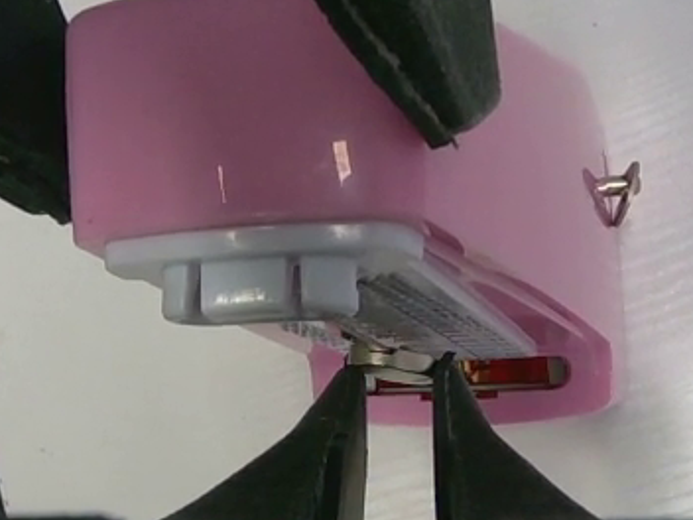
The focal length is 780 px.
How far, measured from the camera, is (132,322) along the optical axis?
0.990ft

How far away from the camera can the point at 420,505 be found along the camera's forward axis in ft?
0.868

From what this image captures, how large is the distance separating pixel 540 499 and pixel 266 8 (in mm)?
59

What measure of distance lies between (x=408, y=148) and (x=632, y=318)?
0.631 feet

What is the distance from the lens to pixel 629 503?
0.244 m

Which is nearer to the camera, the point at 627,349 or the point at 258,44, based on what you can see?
the point at 258,44

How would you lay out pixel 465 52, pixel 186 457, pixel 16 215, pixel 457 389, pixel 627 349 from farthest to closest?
1. pixel 16 215
2. pixel 186 457
3. pixel 627 349
4. pixel 457 389
5. pixel 465 52

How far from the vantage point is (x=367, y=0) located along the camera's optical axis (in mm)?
61

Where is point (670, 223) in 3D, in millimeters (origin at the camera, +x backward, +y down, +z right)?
(-245, -12, 107)

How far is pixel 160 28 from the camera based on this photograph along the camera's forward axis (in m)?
0.080

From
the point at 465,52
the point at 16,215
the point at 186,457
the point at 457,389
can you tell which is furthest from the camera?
the point at 16,215

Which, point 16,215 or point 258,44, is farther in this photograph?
point 16,215

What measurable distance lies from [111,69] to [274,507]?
0.160 feet

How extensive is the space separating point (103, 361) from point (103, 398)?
0.047 ft

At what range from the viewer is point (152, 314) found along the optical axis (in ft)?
0.982

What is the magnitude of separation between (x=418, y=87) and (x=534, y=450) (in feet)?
0.675

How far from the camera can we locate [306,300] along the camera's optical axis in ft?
0.266

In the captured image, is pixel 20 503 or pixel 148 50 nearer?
pixel 148 50

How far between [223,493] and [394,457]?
185 millimetres

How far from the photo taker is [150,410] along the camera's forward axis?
0.298 m

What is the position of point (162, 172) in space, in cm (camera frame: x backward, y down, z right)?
(-7.9, -0.9, -1.8)

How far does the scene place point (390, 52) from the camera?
0.068 metres

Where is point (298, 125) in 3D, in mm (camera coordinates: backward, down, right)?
(-77, -13, -5)
